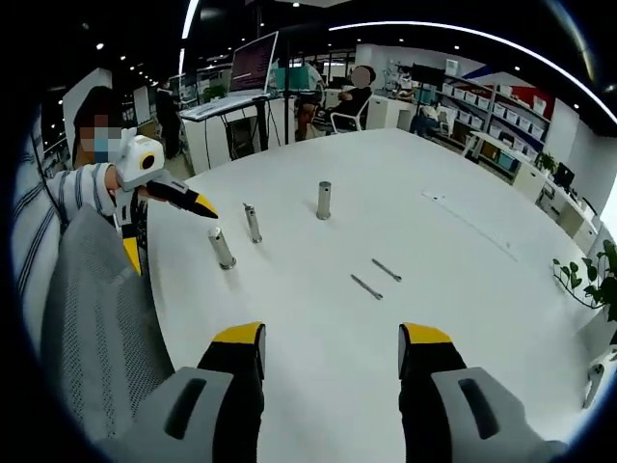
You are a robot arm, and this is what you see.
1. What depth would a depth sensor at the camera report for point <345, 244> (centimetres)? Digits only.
31.3
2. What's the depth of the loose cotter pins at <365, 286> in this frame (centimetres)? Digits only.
25.6
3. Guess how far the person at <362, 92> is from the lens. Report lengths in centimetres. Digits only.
180.8
